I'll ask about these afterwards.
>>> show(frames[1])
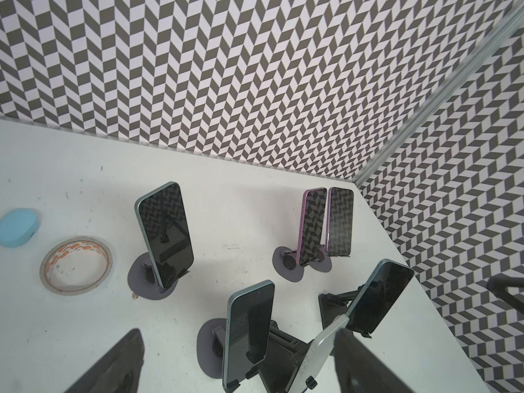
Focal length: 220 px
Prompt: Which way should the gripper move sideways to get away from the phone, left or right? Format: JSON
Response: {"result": "right"}

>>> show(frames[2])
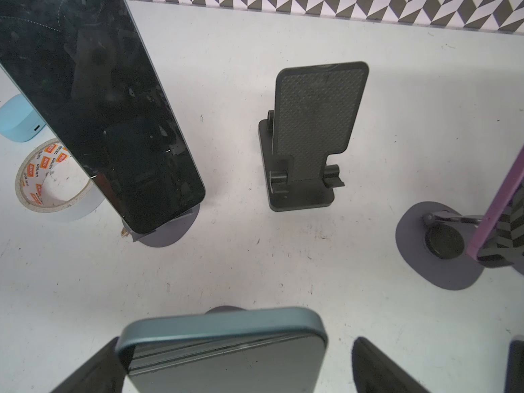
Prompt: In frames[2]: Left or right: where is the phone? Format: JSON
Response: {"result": "left"}

